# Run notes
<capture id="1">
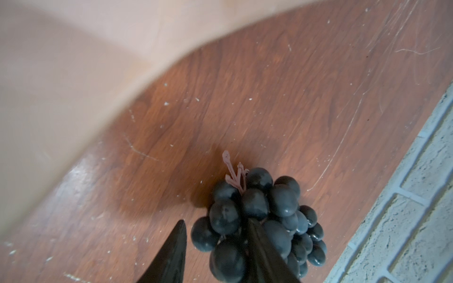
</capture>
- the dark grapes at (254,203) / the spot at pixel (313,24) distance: 12cm
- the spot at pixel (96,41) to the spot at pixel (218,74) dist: 6cm
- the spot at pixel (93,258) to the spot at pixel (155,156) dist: 7cm
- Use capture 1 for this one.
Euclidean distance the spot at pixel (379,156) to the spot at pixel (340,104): 17cm
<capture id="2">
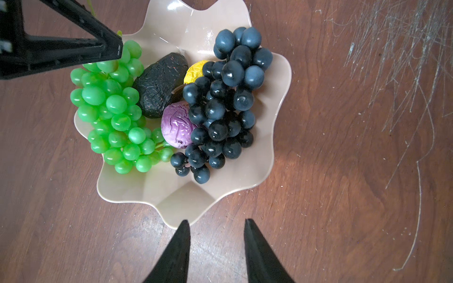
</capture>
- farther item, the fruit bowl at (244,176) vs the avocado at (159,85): The avocado
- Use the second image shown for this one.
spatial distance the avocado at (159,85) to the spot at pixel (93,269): 28cm
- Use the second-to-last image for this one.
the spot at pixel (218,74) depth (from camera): 9cm
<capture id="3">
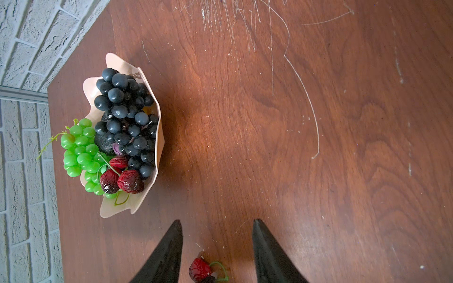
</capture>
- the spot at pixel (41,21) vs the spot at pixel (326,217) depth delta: 24cm
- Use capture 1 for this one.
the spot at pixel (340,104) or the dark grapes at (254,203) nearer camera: The dark grapes at (254,203)
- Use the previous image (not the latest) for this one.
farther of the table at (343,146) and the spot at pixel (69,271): The spot at pixel (69,271)
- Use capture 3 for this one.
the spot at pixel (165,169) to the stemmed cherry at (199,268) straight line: 15cm
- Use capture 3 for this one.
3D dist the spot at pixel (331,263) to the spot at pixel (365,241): 4cm
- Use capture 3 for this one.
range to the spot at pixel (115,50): 38cm
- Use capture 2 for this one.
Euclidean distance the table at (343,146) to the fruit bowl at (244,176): 14cm
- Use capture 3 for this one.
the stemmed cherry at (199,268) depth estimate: 23cm
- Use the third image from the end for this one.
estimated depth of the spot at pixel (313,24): 11cm
